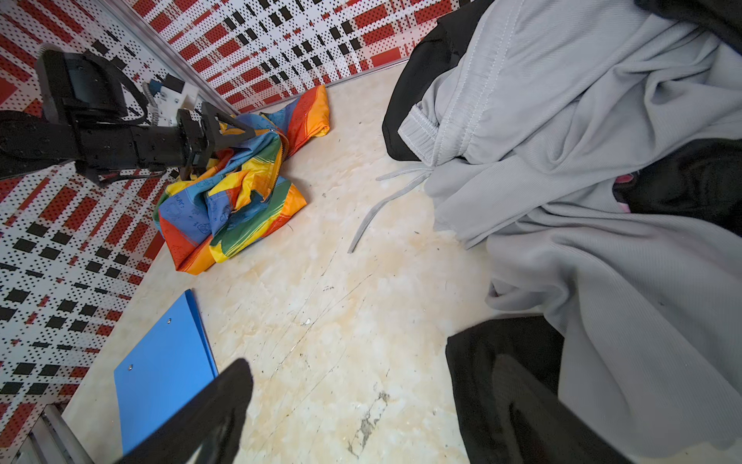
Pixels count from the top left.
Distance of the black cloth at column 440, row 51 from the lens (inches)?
13.6

